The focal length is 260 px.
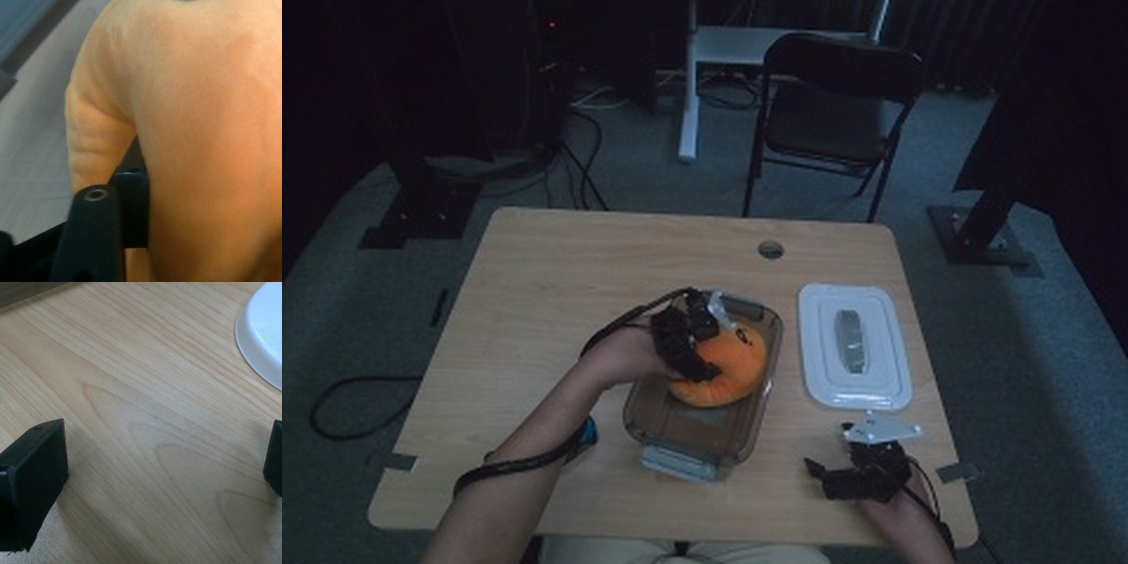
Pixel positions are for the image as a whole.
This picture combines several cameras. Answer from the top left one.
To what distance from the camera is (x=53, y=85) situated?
0.236m

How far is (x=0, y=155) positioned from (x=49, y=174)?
0.148 feet

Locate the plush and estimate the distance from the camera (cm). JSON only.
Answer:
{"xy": [215, 100], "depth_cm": 7.2}

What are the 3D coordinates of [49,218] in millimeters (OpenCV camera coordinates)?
(-69, 60, 218)

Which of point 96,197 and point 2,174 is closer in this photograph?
point 96,197

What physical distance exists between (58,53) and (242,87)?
20.5 centimetres

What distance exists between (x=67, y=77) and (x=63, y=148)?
0.061 m

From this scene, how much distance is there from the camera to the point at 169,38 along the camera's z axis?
7.8 centimetres

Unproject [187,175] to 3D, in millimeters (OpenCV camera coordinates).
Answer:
(13, 10, 74)

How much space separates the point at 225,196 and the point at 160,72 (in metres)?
0.040

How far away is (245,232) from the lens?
6.9cm

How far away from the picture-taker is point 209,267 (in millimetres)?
71

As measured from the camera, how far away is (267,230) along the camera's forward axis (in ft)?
0.226

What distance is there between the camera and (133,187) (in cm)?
7.9

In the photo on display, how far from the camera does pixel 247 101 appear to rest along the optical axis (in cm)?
7.0

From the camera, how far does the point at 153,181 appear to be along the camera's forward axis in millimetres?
80

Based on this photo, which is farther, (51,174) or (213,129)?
(51,174)
